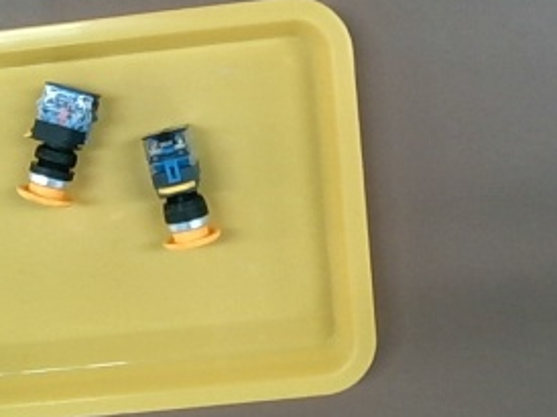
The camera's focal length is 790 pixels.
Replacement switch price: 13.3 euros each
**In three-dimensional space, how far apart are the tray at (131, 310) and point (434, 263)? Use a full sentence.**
The estimated distance from point (434, 263) to the tray at (131, 310) is 21.4 cm.

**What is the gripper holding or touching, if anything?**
No gripper is visible in the photo, and nothing is seen being held or touched.

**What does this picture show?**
Two push-button switches with orange-yellow caps lie on a yellow tray, which rests on a plain brownish-grey surface.

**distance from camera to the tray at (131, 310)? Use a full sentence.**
In camera coordinates, the tray at (131, 310) has a depth of 55.4 cm.

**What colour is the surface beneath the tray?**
Brownish grey

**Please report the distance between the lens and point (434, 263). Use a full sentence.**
The estimated depth of point (434, 263) from the camera is 55.7 cm.

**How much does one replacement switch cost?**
One replacement switch costs 13.3 euros.

